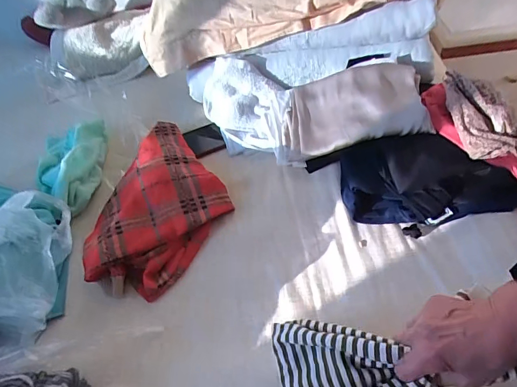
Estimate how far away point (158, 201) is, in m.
0.665
